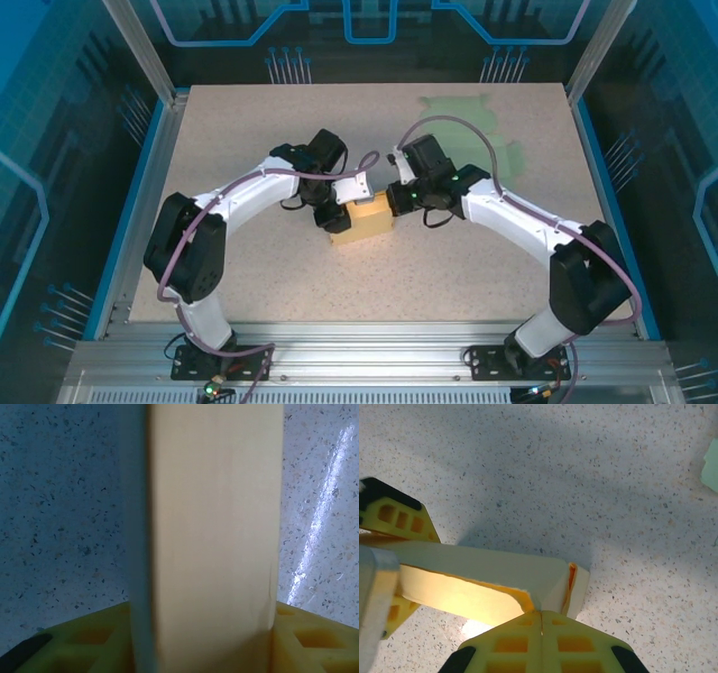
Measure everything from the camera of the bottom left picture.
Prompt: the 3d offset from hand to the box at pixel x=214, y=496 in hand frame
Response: 0.2 cm right, 5.2 cm up and 1.6 cm back in the gripper frame.

